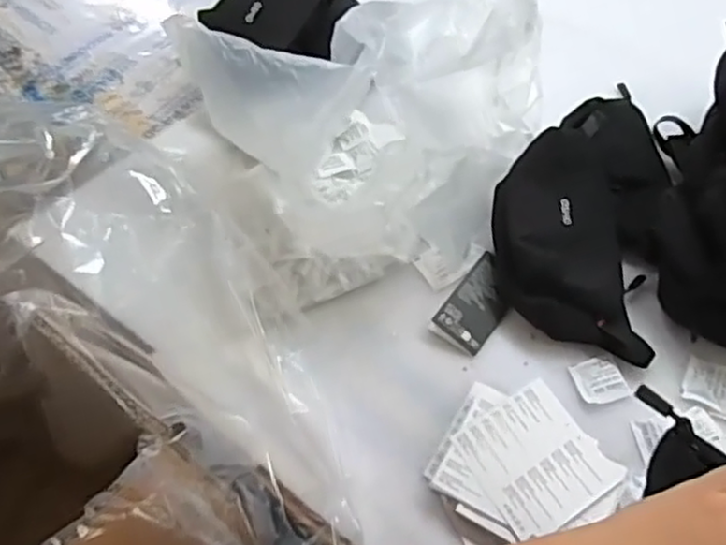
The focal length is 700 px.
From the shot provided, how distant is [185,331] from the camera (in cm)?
66.9

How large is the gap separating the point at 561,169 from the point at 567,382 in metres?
0.196

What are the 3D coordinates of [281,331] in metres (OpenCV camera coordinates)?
(-0.067, 0.048, 0.601)

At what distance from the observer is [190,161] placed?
0.783 metres

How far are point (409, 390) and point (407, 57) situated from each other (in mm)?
287

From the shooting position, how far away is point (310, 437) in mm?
564

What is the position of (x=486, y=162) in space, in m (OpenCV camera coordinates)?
(0.119, -0.105, 0.656)

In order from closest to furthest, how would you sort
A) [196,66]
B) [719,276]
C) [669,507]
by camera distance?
1. [669,507]
2. [719,276]
3. [196,66]

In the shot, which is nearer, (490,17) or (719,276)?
(719,276)

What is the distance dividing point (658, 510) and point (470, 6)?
43.5 centimetres

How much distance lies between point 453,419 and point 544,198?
0.211 metres

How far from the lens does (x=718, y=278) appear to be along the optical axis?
0.530 m

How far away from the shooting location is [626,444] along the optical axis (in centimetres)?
55.3

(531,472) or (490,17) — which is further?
(490,17)

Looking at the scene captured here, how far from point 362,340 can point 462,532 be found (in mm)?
187

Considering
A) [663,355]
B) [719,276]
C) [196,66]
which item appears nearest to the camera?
[719,276]

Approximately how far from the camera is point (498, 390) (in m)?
0.573

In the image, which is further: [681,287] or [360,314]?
[360,314]

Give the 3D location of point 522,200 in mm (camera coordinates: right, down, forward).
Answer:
(142, -64, 607)

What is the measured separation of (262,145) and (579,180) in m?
0.302

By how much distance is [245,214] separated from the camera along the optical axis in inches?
26.61

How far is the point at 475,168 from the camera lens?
64.7 centimetres

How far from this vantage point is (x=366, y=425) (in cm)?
59.8
